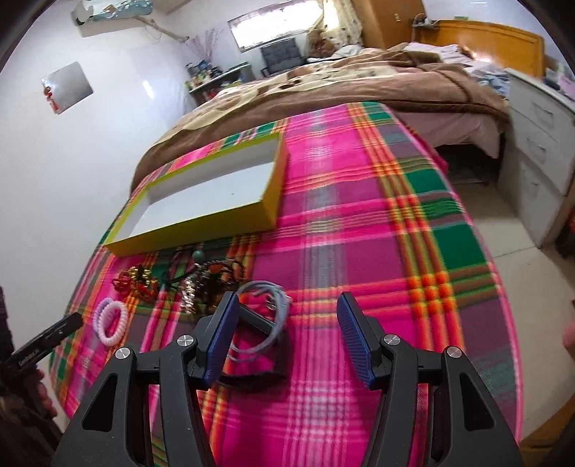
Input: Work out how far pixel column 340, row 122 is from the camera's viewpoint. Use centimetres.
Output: Pixel column 340, row 122 has a depth from the camera of 32.1 cm.
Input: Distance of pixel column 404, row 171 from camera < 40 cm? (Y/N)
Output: Y.
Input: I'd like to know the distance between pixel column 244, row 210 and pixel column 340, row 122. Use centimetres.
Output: Going straight from pixel column 244, row 210 to pixel column 340, row 122 covers 24.1 cm.
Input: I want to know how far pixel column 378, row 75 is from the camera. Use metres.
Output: Looking through the camera, pixel column 378, row 75 is about 0.788 m away.
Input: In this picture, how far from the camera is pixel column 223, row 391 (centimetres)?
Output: The estimated depth of pixel column 223, row 391 from the camera is 11.5 cm.
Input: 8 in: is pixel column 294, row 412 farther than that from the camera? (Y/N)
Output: N.
